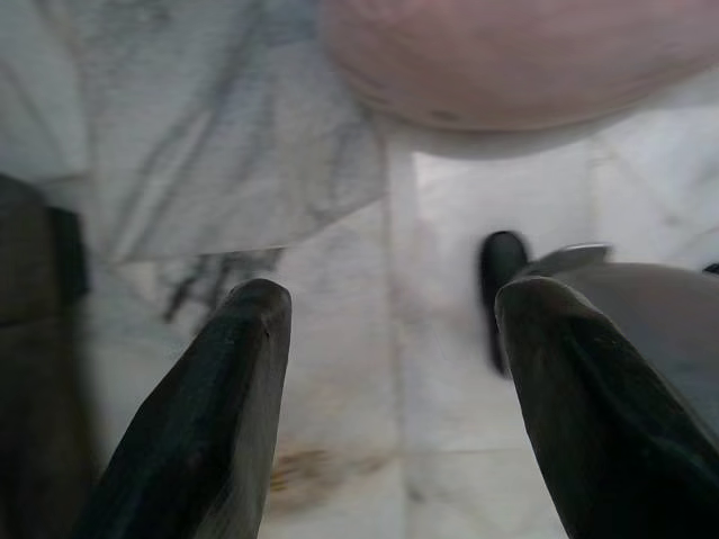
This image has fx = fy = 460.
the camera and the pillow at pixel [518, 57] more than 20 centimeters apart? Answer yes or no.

yes

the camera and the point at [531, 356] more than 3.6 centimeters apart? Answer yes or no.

yes

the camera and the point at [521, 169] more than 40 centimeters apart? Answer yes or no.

yes

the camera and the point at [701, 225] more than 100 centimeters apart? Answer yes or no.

no

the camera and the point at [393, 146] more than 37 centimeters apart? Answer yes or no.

yes

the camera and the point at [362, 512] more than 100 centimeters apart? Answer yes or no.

no

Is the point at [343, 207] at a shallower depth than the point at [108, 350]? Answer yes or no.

yes

